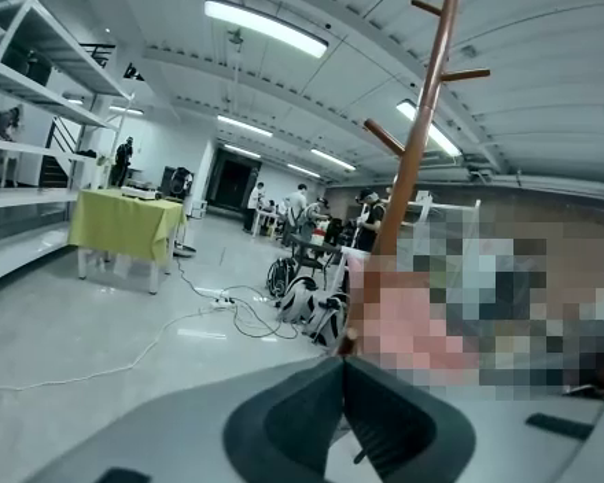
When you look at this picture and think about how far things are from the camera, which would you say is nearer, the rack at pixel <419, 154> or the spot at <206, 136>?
The rack at pixel <419, 154> is closer.

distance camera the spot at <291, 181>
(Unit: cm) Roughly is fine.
Approximately 492 cm.

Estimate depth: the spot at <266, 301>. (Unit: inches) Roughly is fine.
Roughly 81 in.

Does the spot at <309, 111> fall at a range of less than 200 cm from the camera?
No

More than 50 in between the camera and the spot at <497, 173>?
Yes

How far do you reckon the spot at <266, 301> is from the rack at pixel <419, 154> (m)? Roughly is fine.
Roughly 2.00 m.

